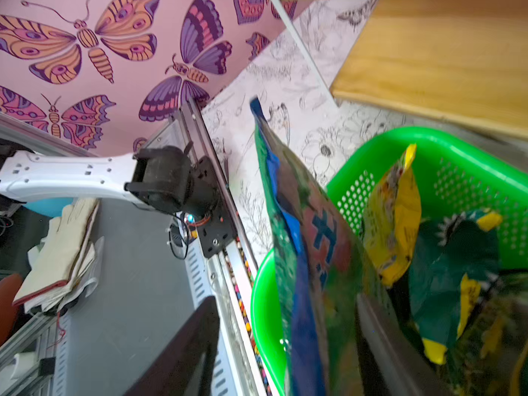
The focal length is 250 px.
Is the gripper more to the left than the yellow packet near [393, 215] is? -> yes
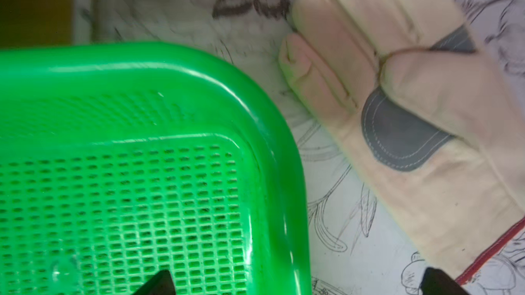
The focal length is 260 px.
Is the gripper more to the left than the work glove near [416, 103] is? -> yes
